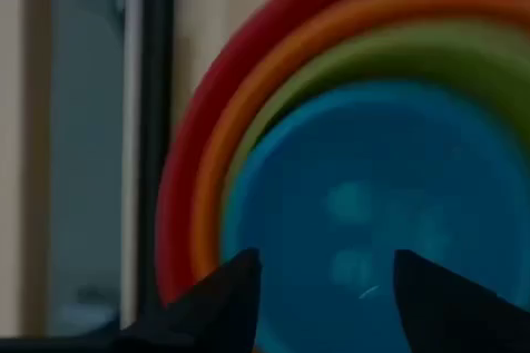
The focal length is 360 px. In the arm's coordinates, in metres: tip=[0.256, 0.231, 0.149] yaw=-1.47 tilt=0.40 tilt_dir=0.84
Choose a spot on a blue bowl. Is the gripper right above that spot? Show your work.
Blue bowl: at (391, 223)
Spot straight below the gripper: (369, 228)
Gap right in the picture ≈ 0.011 m
Gap up in the picture ≈ 0.003 m
Picture right, in the arm's axes = (cos(yaw), sin(yaw)) = (cos(-1.47), sin(-1.47)) = (0.101, -0.995)
Picture up, in the arm's axes = (-sin(yaw), cos(yaw)) = (0.995, 0.101)
Move = gap right · picture right + gap up · picture up = 0.011 · (0.101, -0.995) + 0.003 · (0.995, 0.101) = (0.004, -0.011) m
Target = tip + move = (0.256, 0.231) + (0.004, -0.011) = (0.260, 0.220) m
Distance to move = √(0.004² + (-0.011)²) = 0.012 m
Lined up (within 0.02 m)? 0.012 < 0.02, so yes
